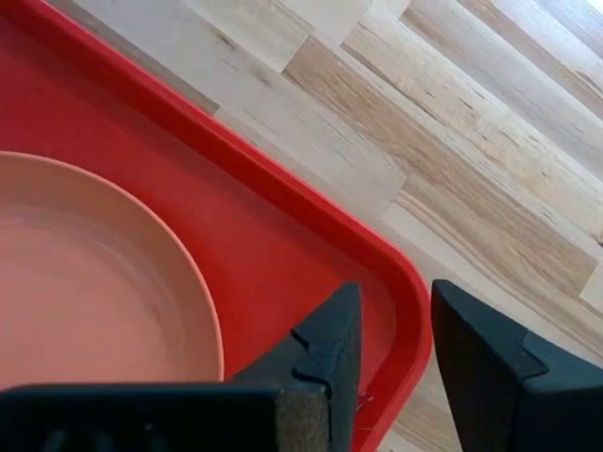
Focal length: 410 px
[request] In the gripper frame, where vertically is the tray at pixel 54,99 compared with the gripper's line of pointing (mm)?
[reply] Up: 41 mm.
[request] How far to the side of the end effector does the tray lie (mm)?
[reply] Left: 210 mm.
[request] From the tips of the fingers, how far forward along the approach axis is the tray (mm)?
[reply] 180 mm.
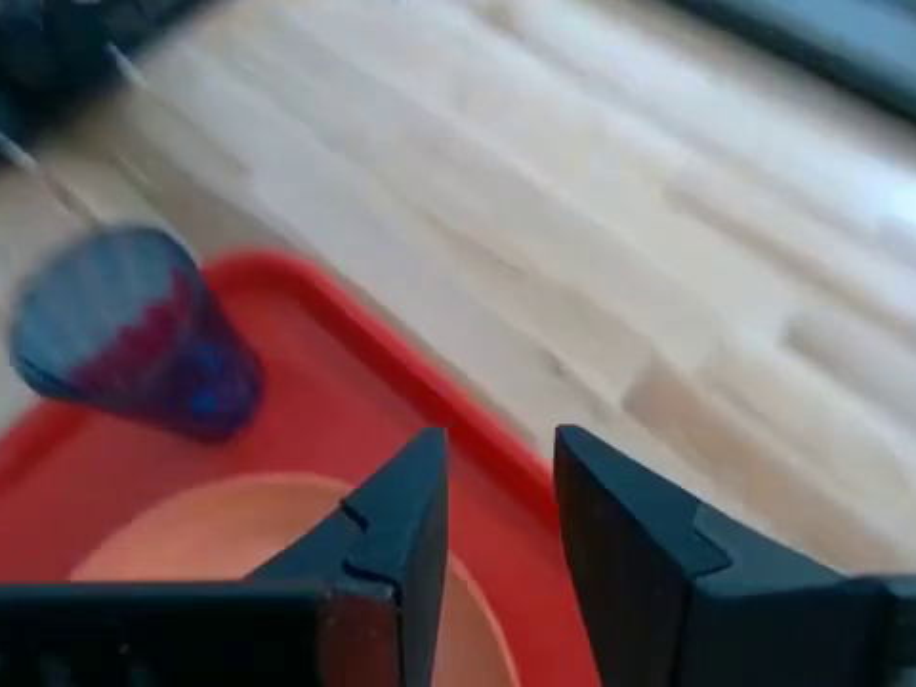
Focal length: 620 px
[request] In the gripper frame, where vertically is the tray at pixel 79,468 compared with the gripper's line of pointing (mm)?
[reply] Down: 143 mm.
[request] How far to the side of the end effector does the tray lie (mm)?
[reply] Left: 231 mm.
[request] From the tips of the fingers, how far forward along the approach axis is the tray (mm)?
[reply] 223 mm.
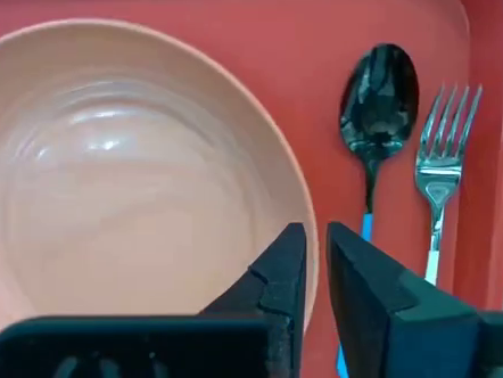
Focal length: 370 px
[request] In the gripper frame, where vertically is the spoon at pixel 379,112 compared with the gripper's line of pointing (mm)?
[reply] Up: 18 mm.
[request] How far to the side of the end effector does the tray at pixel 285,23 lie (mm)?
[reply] Left: 9 mm.
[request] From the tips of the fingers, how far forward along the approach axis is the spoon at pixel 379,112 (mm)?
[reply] 99 mm.
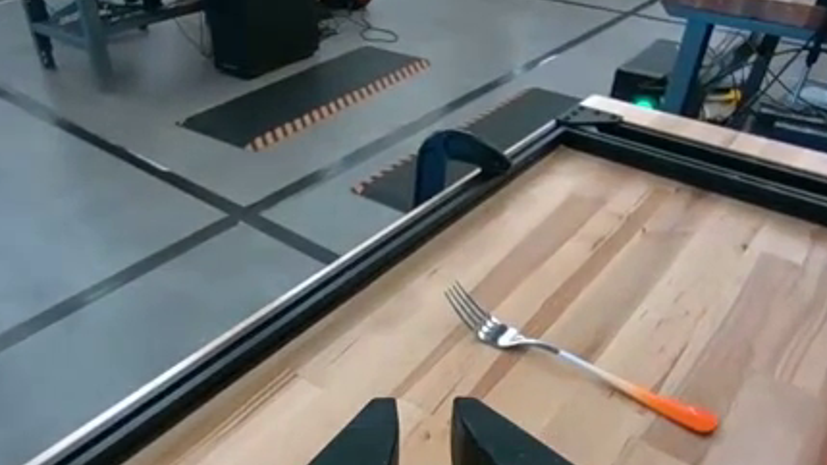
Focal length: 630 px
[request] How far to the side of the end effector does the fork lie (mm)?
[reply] Right: 81 mm.
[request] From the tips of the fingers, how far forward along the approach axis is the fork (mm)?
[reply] 347 mm.
